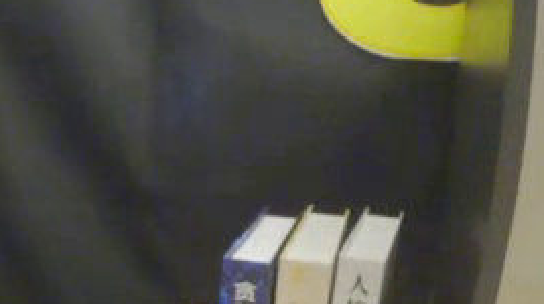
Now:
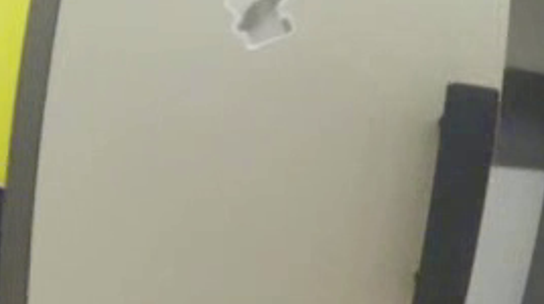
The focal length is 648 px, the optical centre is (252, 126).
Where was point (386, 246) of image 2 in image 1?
out of view
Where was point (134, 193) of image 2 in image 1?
out of view
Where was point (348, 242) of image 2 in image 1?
out of view
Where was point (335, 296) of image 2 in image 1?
out of view
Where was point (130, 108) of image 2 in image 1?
out of view
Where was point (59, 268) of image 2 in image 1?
out of view
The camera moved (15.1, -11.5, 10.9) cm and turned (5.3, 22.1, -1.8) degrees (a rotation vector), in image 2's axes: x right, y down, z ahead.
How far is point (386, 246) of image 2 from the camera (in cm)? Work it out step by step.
In image 1: out of view, so can't triangulate
Depth ≈ 36.2 cm
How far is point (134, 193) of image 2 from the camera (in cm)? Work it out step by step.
In image 1: out of view, so can't triangulate
Depth ≈ 34.4 cm
